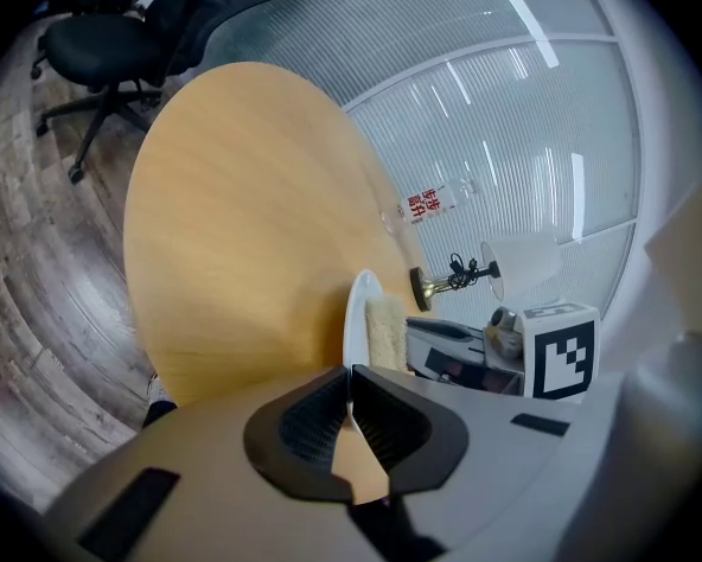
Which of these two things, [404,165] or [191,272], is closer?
[191,272]

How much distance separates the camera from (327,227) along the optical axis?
19.5cm

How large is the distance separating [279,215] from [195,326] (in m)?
0.10

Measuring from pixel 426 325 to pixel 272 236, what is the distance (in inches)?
6.85

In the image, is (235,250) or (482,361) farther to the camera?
(482,361)

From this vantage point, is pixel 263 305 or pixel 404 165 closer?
pixel 263 305

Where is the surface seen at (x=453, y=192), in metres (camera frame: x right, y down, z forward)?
(0.206, -0.176, 0.310)

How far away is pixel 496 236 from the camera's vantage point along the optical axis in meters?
0.83

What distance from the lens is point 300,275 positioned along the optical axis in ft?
0.47

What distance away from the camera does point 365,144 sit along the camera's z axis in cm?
53.9

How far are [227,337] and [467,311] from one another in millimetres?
1494

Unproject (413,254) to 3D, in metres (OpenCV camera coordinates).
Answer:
(0.219, -0.093, 0.607)

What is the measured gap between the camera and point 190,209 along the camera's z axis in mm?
77

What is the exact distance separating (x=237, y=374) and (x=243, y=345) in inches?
0.63

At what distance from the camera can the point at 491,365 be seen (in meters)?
0.12

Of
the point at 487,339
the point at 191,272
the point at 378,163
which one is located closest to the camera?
the point at 191,272

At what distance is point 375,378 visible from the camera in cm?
9.0

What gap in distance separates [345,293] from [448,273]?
3.469ft

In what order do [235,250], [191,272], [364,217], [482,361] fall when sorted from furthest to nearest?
[364,217] > [482,361] > [235,250] > [191,272]

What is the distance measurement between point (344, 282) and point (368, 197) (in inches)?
9.55

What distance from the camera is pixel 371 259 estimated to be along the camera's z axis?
0.28 m

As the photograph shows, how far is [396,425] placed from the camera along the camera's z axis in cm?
6.7

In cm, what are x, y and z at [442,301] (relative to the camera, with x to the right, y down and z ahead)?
(66.8, 15.3, 122.3)
